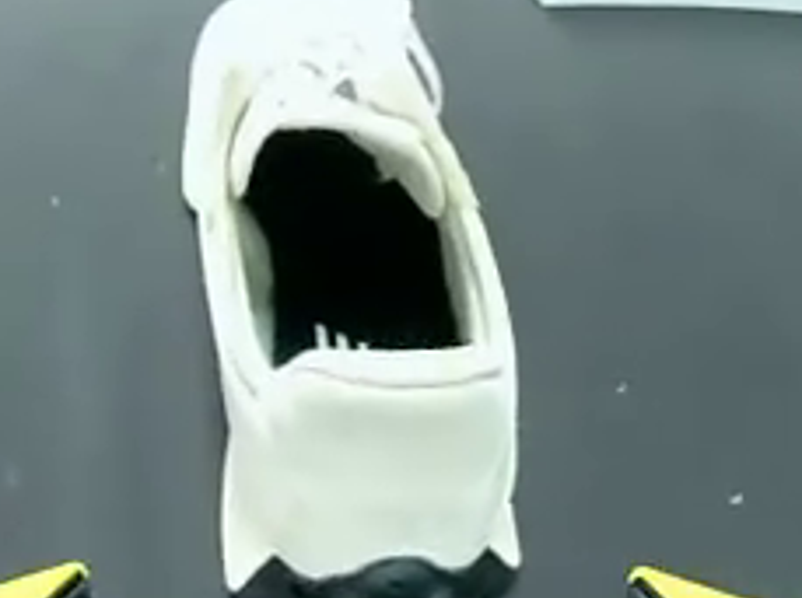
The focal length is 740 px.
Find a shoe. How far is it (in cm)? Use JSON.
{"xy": [362, 326], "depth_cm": 23.0}
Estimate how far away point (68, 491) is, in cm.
24.0
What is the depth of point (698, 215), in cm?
31.9
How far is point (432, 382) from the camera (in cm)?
13.0
